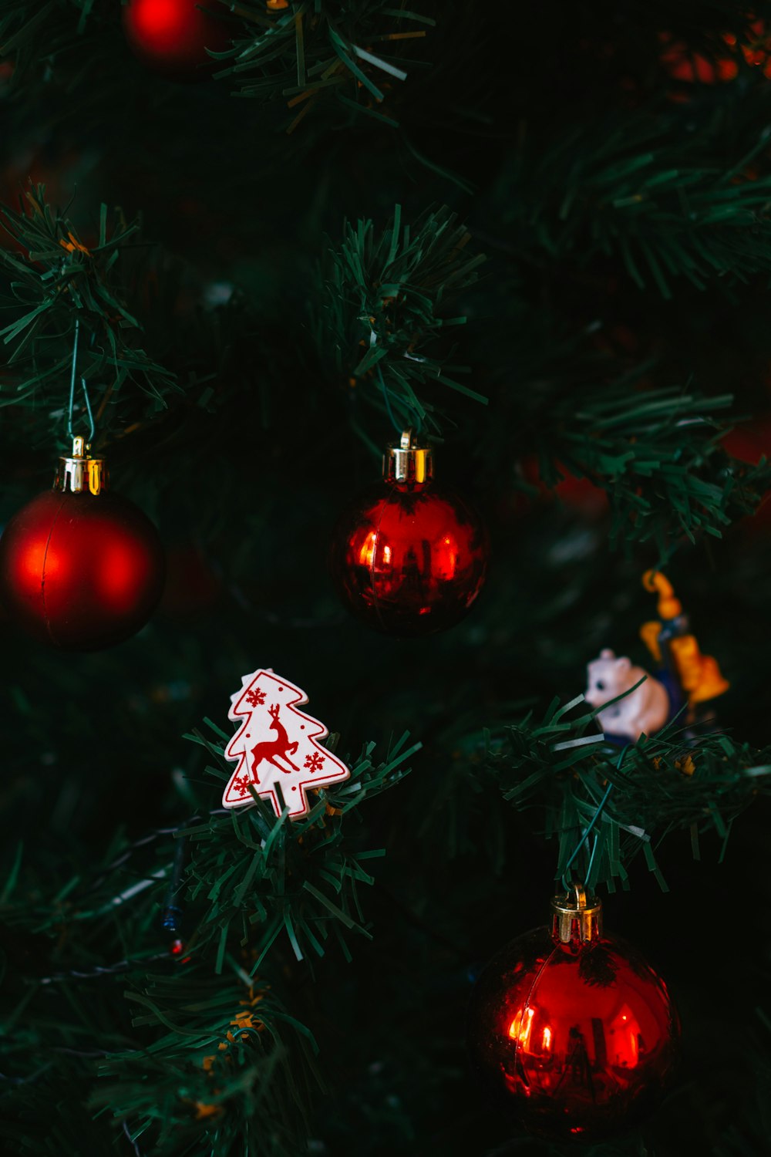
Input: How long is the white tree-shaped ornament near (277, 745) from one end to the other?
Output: 4 centimeters
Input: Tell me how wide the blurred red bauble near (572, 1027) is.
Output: 6 centimeters
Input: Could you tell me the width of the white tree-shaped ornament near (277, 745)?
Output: 3 centimeters
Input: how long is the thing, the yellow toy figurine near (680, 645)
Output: 5 centimeters
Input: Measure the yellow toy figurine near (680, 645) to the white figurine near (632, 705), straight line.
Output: 3 centimeters
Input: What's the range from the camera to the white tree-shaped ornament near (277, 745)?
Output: 37 centimeters
